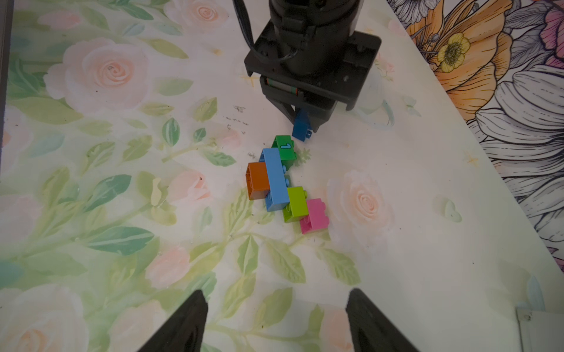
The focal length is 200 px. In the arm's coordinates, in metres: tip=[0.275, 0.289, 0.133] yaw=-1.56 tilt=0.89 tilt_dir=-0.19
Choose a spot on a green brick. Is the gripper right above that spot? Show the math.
Green brick: pixel (294, 211)
Going straight down, the gripper lands at: (249, 283)
Error right in the picture ≈ 0.041 m
Error up in the picture ≈ 0.066 m
Picture right, in the arm's axes = (cos(yaw), sin(yaw)) = (cos(-1.56), sin(-1.56)) = (0.011, -1.000)
Picture up, in the arm's axes = (-sin(yaw), cos(yaw)) = (1.000, 0.011)
Move = error right × picture right + error up × picture up = 0.041 × (0.011, -1.000) + 0.066 × (1.000, 0.011) = (0.066, -0.040) m
Target = tip + move = (0.275, 0.289) + (0.066, -0.040) = (0.341, 0.249) m
Length of the move = √(0.066² + (-0.040)²) = 0.077 m
Lined up (within 0.02 m)? 0.077 ≥ 0.02, so no
